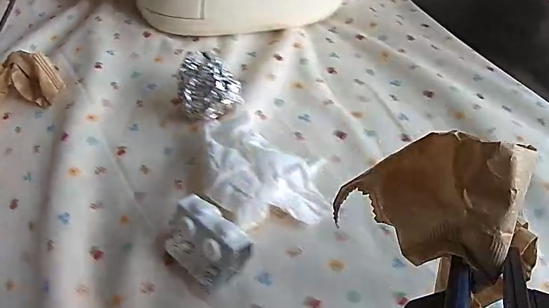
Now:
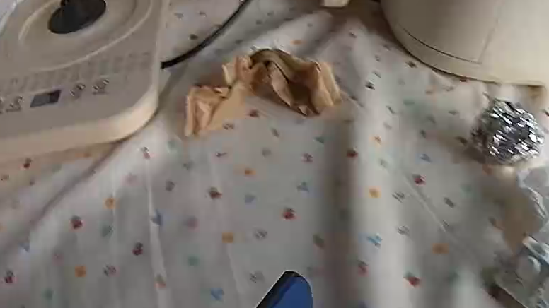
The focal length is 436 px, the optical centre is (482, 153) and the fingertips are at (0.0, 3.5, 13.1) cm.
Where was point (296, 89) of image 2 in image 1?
[34, 84]
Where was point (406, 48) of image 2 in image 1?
[145, 19]
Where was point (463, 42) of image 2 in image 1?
[182, 1]
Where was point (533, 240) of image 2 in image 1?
[197, 198]
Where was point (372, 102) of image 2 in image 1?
[95, 82]
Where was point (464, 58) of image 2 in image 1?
[187, 16]
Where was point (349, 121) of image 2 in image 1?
[70, 105]
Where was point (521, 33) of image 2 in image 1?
out of view
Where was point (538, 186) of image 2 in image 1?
[224, 137]
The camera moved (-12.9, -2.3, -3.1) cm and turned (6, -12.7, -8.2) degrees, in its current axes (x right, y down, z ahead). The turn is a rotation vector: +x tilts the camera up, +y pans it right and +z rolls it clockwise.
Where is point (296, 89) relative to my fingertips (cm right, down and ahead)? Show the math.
Same point in image 1: (34, 84)
Lens distortion: too large to triangulate
Estimated depth ≈ 27.4 cm
Right of the camera ≈ -12.6 cm
Down from the camera ≈ -4.3 cm
From the fingertips = (right, down, depth) - fingertips = (-12.6, -4.3, 27.4) - (0.0, 3.5, 13.1) = (-12.6, -7.8, 14.3) cm
Between the fingers? no
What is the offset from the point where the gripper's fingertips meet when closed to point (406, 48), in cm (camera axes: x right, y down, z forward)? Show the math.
Same point in image 1: (145, 19)
Lens distortion: too large to triangulate
Estimated depth ≈ 36.0 cm
Right of the camera ≈ -6.4 cm
Down from the camera ≈ -8.9 cm
From the fingertips = (right, down, depth) - fingertips = (-6.4, -8.9, 36.0) - (0.0, 3.5, 13.1) = (-6.4, -12.4, 22.9) cm
Between the fingers? no
